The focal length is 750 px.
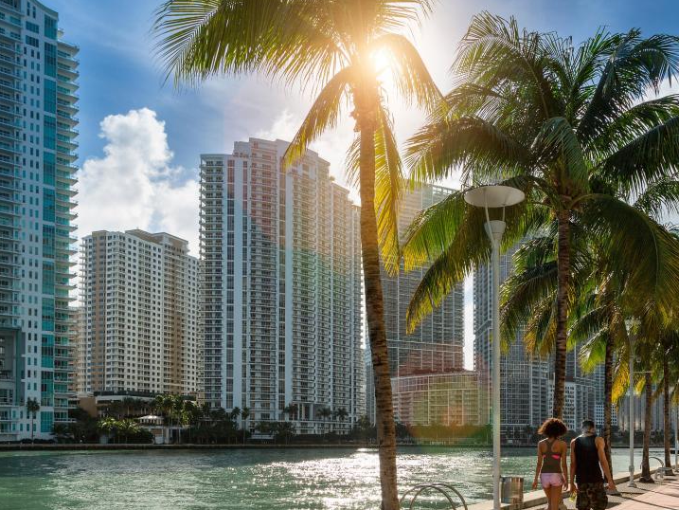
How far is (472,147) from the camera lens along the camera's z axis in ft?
45.0

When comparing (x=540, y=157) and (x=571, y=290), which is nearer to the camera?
(x=540, y=157)

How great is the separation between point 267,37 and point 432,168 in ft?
16.1

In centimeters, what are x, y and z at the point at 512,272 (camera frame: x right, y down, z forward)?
(551, 55, 2351)

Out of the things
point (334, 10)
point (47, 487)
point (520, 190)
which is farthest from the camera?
point (47, 487)

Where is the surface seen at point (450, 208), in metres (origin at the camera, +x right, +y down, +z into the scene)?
(2.13, -0.90, 14.28)

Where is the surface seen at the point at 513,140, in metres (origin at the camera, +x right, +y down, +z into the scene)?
(3.27, -2.14, 13.90)

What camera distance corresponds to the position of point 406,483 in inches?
1490

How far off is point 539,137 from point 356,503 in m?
22.9

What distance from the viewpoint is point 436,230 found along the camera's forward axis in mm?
14461

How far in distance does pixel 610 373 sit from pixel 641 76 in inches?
454

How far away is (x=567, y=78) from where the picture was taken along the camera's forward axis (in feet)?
49.3

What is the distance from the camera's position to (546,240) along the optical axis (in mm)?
20460

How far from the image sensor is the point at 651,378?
34652 millimetres

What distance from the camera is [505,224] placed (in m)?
13.2

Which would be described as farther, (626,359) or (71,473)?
(71,473)

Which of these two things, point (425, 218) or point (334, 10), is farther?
point (425, 218)

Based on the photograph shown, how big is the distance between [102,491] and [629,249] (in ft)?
114

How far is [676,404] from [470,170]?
126 feet

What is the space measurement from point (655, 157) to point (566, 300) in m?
3.20

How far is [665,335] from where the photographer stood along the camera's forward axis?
1216 inches

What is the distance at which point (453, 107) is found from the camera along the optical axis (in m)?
14.4

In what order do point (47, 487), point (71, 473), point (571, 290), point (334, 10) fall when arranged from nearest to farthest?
point (334, 10) < point (571, 290) < point (47, 487) < point (71, 473)
